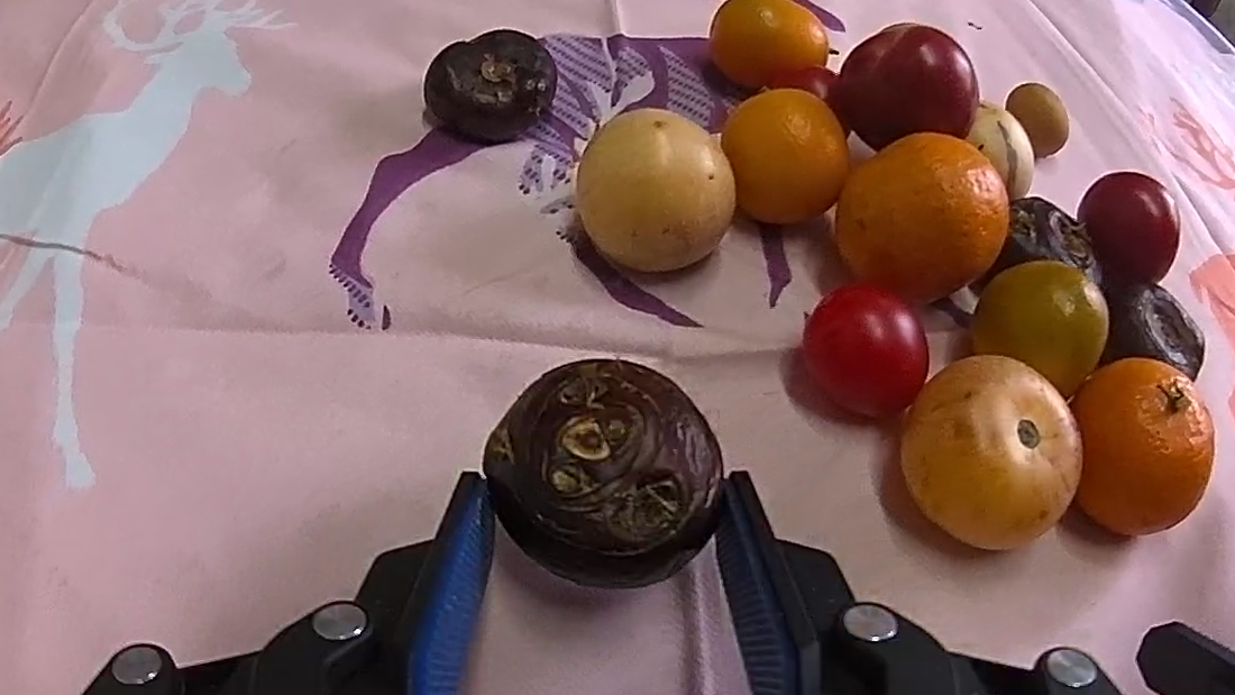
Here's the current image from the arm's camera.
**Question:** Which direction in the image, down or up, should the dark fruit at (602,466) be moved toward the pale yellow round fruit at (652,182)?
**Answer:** up

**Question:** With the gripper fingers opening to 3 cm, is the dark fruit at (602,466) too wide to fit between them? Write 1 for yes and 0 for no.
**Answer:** 1

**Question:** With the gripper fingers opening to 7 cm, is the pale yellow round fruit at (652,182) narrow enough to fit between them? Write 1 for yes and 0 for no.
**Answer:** 1

